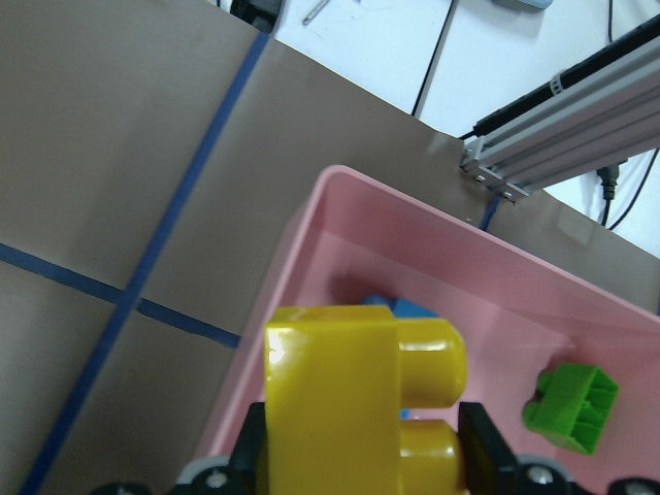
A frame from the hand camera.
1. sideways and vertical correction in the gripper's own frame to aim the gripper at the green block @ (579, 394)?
right: 18.3 cm, then down: 8.4 cm
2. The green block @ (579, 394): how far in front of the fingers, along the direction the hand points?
21.6 cm
